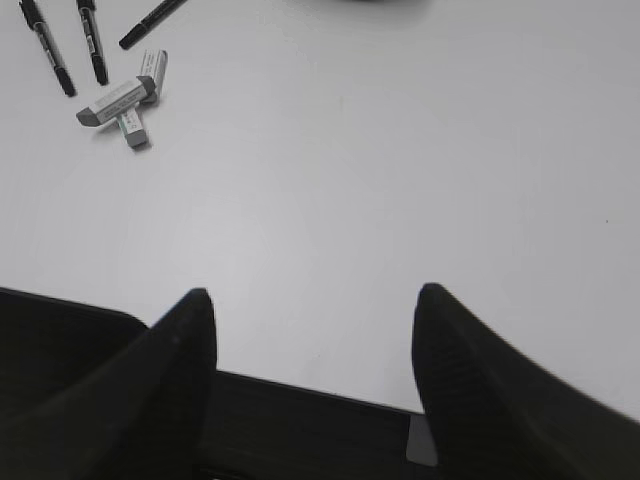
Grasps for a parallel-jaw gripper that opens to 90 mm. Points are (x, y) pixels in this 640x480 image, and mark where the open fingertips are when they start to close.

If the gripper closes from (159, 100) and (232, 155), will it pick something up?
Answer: No

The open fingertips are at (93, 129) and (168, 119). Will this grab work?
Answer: No

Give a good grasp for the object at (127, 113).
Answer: [[104, 93], [165, 152]]

